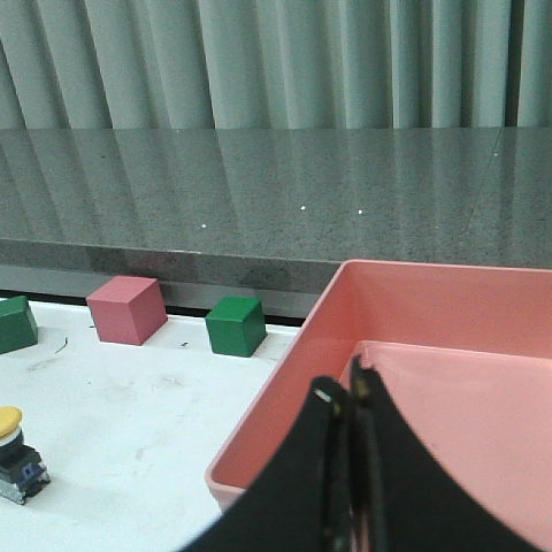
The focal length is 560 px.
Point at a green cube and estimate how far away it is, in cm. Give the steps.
Location: (237, 328)
Endpoints: (207, 326), (265, 326)
Size in pixels = 265 - 207 = 58 px
Real size ≈ 6.6 cm
Distance from the camera = focal length · real size / size in pixels = 560 · 6.6 / 58 = 63.7 cm
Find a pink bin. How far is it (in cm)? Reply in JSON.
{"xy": [480, 350], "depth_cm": 60.6}
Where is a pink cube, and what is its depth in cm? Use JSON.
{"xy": [127, 307], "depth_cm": 66.2}
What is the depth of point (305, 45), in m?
1.197
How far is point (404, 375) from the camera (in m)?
0.583
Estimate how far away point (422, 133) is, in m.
1.123
